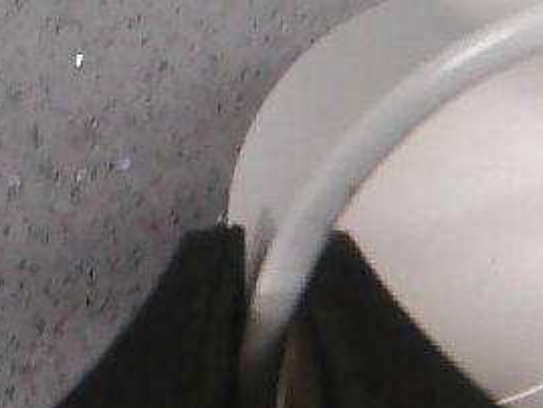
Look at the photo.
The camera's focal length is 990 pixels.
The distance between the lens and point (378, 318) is 0.10 m.
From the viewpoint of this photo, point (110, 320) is 0.35 m away.
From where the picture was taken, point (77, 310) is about 0.35 m away.
